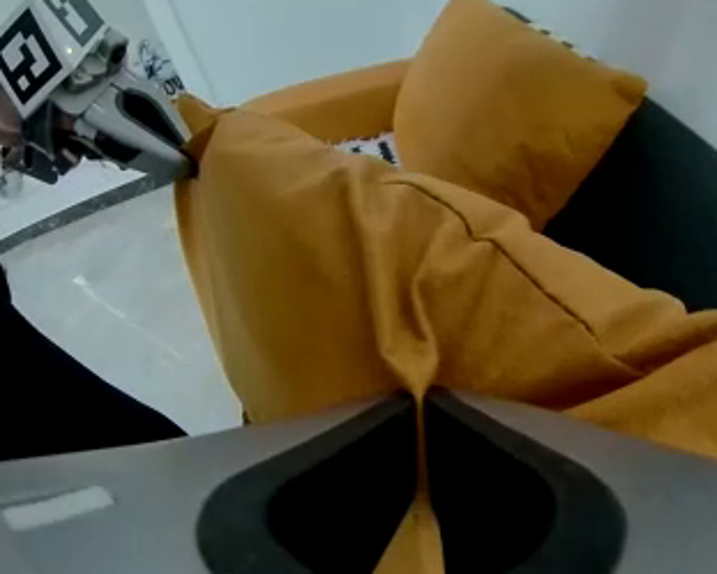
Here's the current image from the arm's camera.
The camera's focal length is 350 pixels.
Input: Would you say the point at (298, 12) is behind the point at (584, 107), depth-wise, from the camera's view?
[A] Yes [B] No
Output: A
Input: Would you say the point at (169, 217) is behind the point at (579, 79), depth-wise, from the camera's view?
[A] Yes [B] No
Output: A
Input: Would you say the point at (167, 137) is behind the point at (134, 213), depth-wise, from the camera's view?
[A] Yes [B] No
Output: B
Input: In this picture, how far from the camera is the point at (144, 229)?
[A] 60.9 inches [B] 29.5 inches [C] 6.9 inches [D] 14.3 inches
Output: A
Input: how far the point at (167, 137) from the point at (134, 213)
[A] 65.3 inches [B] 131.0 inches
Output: A
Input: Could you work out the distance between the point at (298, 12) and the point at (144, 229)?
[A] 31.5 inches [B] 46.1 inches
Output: B
